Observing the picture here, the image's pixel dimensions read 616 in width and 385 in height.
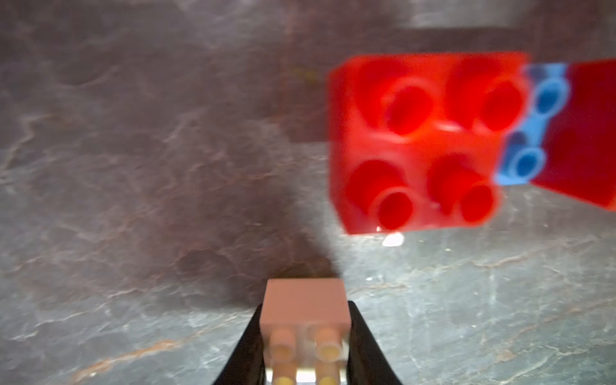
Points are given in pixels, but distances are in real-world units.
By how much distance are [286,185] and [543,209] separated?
0.12m

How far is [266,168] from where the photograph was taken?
78 millimetres

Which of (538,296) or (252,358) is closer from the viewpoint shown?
(252,358)

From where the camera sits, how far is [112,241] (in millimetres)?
82

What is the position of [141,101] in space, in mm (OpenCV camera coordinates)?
(-51, -26, 67)

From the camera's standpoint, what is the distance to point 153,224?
3.21 inches

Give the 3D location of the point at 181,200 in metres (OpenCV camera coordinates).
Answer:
(-0.046, 0.003, 0.079)

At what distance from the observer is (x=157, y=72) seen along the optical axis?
0.214ft

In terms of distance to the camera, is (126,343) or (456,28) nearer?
(456,28)

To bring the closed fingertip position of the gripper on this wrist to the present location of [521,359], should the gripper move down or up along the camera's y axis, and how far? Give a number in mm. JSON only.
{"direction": "down", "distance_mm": 48}

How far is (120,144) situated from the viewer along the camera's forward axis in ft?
0.23

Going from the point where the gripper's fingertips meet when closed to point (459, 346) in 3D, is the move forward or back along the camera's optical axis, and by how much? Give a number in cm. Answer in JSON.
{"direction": "forward", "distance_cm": 2.9}

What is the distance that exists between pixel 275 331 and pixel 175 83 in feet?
0.27

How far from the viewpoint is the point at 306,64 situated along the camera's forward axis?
6.8 cm

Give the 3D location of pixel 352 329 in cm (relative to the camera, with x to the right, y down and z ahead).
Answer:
(1.6, 4.6, 7.7)

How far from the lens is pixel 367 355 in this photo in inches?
2.58

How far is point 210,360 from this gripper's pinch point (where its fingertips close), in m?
0.06

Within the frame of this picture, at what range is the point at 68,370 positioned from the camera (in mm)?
102

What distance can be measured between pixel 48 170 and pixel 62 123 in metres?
0.02

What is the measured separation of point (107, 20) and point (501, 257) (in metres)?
0.17

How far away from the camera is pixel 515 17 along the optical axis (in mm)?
69

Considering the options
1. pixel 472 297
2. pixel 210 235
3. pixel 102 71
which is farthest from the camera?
pixel 472 297

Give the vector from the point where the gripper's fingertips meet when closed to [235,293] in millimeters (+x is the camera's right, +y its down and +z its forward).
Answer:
(-31, -8, 1)

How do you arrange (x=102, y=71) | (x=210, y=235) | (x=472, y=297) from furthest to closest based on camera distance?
(x=472, y=297) → (x=210, y=235) → (x=102, y=71)

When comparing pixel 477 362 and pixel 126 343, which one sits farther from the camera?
pixel 477 362

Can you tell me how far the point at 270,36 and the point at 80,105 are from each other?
0.06 metres

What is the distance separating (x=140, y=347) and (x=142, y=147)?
0.09m
